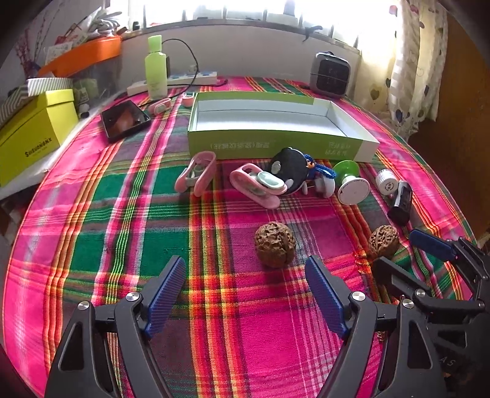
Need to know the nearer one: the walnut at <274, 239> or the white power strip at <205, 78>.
The walnut.

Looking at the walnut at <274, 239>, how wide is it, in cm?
2.5 cm.

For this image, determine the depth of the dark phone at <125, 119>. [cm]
24.4 cm.

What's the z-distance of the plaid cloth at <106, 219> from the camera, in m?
0.137 m.

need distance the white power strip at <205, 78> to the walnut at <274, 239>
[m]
0.470 m.

